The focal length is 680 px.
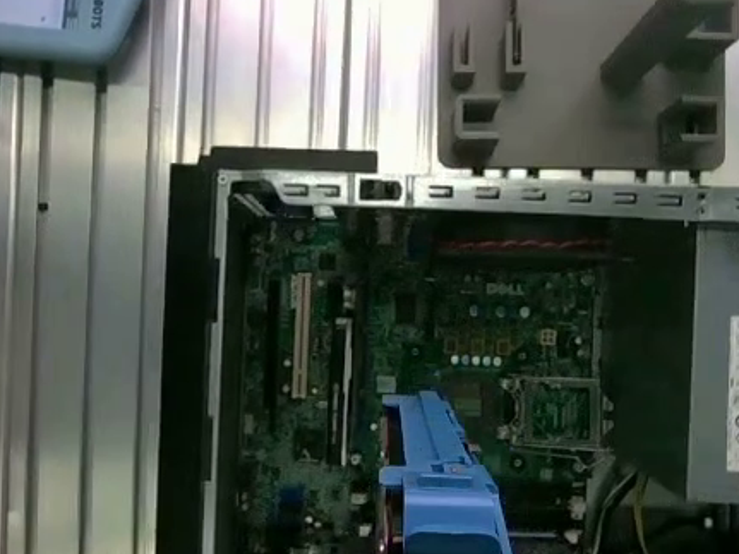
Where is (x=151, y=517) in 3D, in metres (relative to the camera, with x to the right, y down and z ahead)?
(-0.160, 0.176, 0.494)

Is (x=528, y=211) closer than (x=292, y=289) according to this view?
Yes

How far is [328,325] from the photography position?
0.476 m

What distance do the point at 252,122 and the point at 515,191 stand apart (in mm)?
252

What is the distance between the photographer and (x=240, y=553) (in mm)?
452

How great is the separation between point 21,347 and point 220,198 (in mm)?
269

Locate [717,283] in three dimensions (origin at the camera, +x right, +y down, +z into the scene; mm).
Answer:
(174, 3, 333)

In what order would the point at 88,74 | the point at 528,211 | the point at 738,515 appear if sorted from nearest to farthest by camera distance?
the point at 528,211 < the point at 738,515 < the point at 88,74

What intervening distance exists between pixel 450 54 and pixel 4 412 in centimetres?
41.7

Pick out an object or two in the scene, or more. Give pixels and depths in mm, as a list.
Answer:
- motherboard (499, 335): 475 mm
- disk (439, 525): 126 mm

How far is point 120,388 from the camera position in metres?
0.502

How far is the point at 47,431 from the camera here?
19.74 inches

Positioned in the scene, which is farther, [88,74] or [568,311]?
[88,74]

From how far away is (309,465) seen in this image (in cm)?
47.4

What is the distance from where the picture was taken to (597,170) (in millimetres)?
493

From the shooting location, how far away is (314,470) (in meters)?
0.474

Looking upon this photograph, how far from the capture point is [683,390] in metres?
0.339

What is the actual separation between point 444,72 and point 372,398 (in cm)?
23.8
